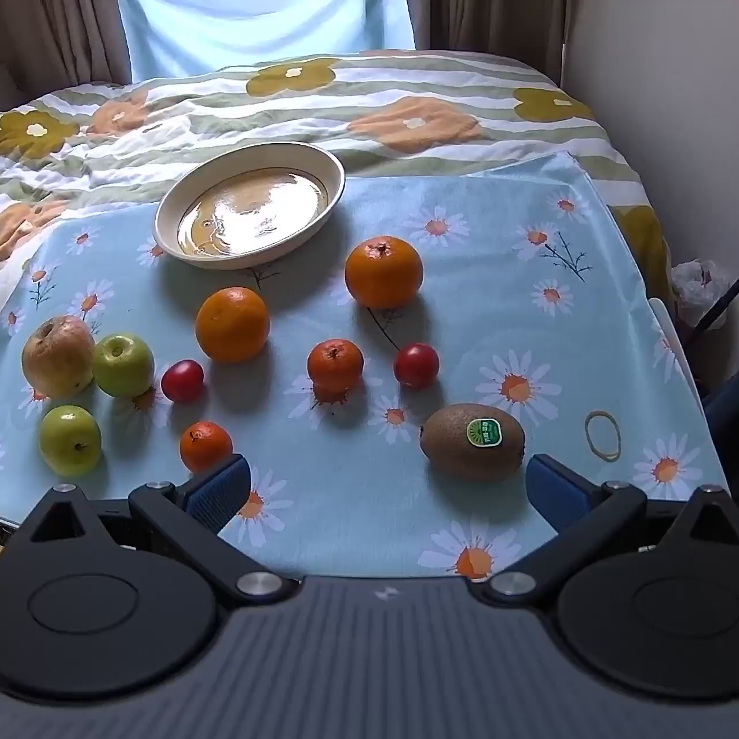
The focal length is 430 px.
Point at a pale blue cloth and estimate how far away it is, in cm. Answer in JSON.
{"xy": [551, 338], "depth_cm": 33.3}
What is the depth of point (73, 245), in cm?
43.1
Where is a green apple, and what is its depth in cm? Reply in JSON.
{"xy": [68, 432], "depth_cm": 24.9}
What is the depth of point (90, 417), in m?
0.269
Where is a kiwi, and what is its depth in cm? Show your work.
Position in the image: (473, 448)
Endpoints: (420, 434), (523, 449)
Span in the image = sqrt((523 - 420)^2 + (449 - 434)^2) = 104 px
True span: about 6.6 cm
Depth = focal length * true span / span in the image = 430 * 6.6 / 104 = 27.3 cm
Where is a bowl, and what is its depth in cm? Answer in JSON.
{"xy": [315, 163], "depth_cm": 43.9}
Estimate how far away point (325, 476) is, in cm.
27.8
